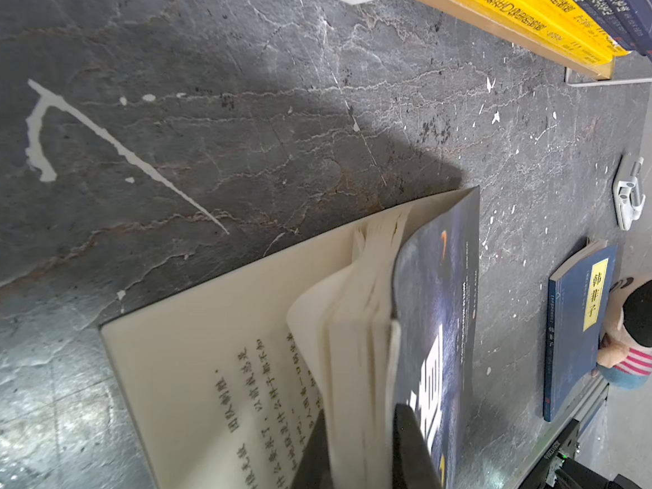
* **the spot at (512, 207) depth (from camera) (millimetres):** 300
* **range to the spot at (194, 41) (millimetres):** 129
* **the spot at (419, 144) camera range (millimetres):** 210
* **the spot at (495, 479) to the spot at (512, 207) dist (millimetres):** 268
* **the spot at (109, 60) → the spot at (194, 41) length (millimetres):** 27
* **sensor-to-spot at (109, 60) distance (millimetres):** 117
* **Distance (the spot at (20, 114), the spot at (566, 138)) (millimetres):** 412
* **the spot at (495, 479) depth value (millimetres):** 383
